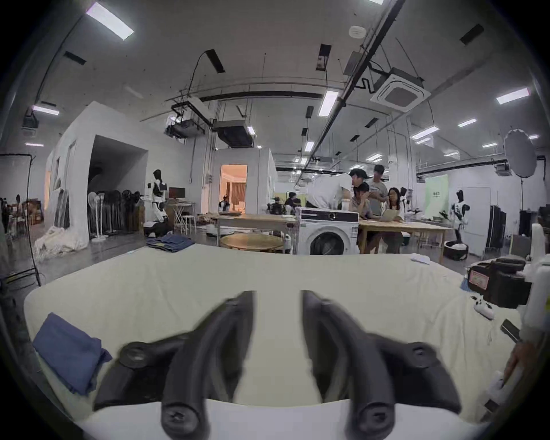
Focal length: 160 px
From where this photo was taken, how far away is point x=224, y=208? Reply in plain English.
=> From the viewpoint of this photo, point x=224, y=208 is 11.7 feet away.
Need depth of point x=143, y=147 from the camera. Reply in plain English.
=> Along the camera's viewing axis, point x=143, y=147 is 10.9 feet out.
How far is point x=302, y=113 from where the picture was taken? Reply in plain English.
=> The estimated depth of point x=302, y=113 from the camera is 21.1 feet.
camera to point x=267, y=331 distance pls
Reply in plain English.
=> Seen from the camera, point x=267, y=331 lies at a depth of 1.1 feet.
